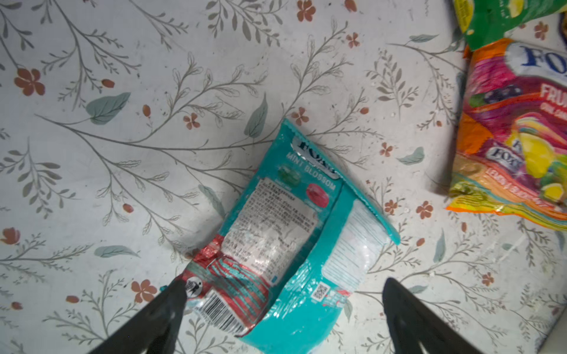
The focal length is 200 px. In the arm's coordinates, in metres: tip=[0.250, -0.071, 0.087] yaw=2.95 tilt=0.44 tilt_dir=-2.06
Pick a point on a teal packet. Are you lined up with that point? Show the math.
Teal packet: at (285, 233)
Going straight down, the gripper lands at: (272, 248)
Error right in the picture ≈ 0.010 m
Error up in the picture ≈ 0.010 m
Picture right, in the arm's axes = (cos(yaw), sin(yaw)) = (cos(2.95), sin(2.95)) = (-0.982, 0.190)
Picture up, in the arm's axes = (-sin(yaw), cos(yaw)) = (-0.190, -0.982)
Move = error right * picture right + error up * picture up = 0.010 * (-0.982, 0.190) + 0.010 * (-0.190, -0.982) = (-0.012, -0.008) m
New position = tip + move = (0.250, -0.071) + (-0.012, -0.008) = (0.238, -0.079) m
Distance to move = sqrt((-0.012)^2 + (-0.008)^2) = 0.014 m
Lined up (within 0.02 m)? 0.014 < 0.02, so yes
